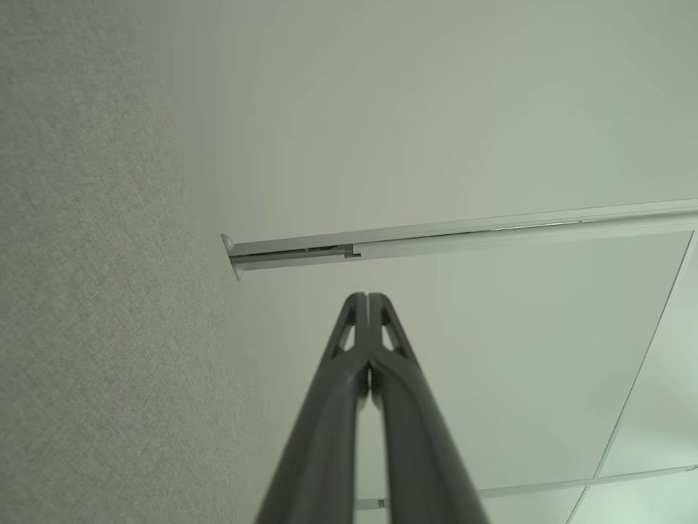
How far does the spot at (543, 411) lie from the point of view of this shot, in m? 1.006m
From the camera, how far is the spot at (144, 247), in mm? 258mm
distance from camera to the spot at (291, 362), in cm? 93.4cm
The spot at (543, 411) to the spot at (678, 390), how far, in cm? 40.7cm
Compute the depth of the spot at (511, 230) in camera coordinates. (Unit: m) 0.753m
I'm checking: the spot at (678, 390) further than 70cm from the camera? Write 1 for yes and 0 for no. 1
